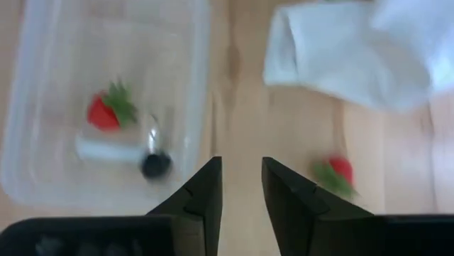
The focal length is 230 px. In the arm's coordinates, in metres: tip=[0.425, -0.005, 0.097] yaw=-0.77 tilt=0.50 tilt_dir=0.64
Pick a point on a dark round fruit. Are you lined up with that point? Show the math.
Dark round fruit: at (157, 162)
Where the gripper would land: (227, 162)
Offset right in the picture ≈ -0.061 m
Offset up in the picture ≈ 0.001 m
Picture right, in the arm's axes = (cos(yaw), sin(yaw)) = (cos(-0.77), sin(-0.77)) = (0.718, -0.696)
Picture up, in the arm's axes = (-sin(yaw), cos(yaw)) = (0.696, 0.718)
Move = offset right × picture right + offset up × picture up = -0.061 × (0.718, -0.696) + 0.001 × (0.696, 0.718) = (-0.043, 0.043) m
Target = tip + move = (0.425, -0.005) + (-0.043, 0.043) = (0.382, 0.038) m
Distance to move = √((-0.043)² + 0.043²) = 0.061 m
Lined up (within 0.02 m)? 0.061 ≥ 0.02, so no
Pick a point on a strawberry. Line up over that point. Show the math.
Strawberry: at (111, 114)
Where the gripper would land: (227, 162)
Offset right in the picture ≈ -0.098 m
Offset up in the picture ≈ 0.039 m
Picture right, in the arm's axes = (cos(yaw), sin(yaw)) = (cos(-0.77), sin(-0.77)) = (0.718, -0.696)
Picture up, in the arm's axes = (-sin(yaw), cos(yaw)) = (0.696, 0.718)
Move = offset right × picture right + offset up × picture up = -0.098 × (0.718, -0.696) + 0.039 × (0.696, 0.718) = (-0.043, 0.096) m
Target = tip + move = (0.425, -0.005) + (-0.043, 0.096) = (0.382, 0.091) m
Distance to move = √((-0.043)² + 0.096²) = 0.105 m
Already lined up (within 0.02 m)? 0.105 ≥ 0.02, so no
